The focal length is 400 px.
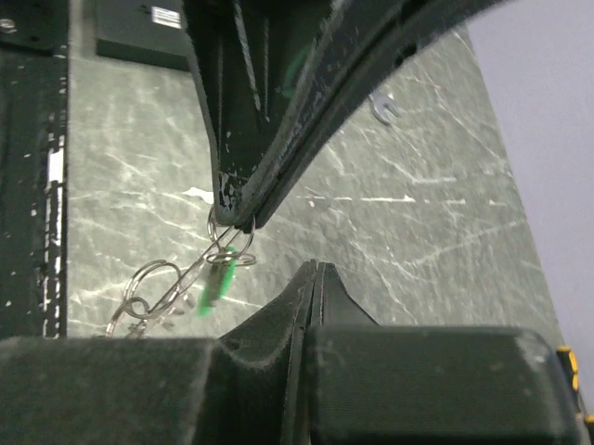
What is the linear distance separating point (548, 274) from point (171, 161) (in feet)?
2.09

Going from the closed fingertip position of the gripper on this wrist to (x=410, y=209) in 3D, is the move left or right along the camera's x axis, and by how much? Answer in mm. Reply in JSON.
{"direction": "right", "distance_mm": 157}

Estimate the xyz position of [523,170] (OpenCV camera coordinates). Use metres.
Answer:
(0.422, -0.098, 0.709)

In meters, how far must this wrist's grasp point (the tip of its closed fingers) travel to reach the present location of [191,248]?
0.29

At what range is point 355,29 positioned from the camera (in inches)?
4.18

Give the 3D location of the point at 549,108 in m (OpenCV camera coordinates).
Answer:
(0.447, -0.203, 0.668)

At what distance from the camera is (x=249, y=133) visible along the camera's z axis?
0.13 m

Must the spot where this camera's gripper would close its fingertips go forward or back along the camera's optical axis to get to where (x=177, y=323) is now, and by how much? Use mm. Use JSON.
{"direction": "forward", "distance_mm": 241}

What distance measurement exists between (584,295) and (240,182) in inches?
27.35

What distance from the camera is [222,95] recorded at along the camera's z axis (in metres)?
0.14

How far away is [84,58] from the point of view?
43.4 cm

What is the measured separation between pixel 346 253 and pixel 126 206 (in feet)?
0.82

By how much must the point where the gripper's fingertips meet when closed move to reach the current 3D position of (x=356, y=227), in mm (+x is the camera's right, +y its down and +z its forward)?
(70, -11, 371)

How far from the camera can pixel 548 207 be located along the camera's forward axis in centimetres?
66.8

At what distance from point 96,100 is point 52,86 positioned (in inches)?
1.48

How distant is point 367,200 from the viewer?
0.54 m

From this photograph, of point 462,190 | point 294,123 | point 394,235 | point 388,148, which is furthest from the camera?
point 462,190

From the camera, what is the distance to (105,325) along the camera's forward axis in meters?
0.36

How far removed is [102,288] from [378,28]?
1.134 ft

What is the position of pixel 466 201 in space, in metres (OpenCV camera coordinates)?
(0.278, -0.034, 0.636)

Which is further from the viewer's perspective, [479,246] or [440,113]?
[440,113]

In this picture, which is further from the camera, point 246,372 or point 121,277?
point 121,277

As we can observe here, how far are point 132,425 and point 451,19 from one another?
0.13 m

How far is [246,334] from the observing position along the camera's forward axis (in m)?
0.08

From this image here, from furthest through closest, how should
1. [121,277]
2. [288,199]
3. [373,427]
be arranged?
[288,199] > [121,277] > [373,427]

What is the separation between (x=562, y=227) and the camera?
64.6cm
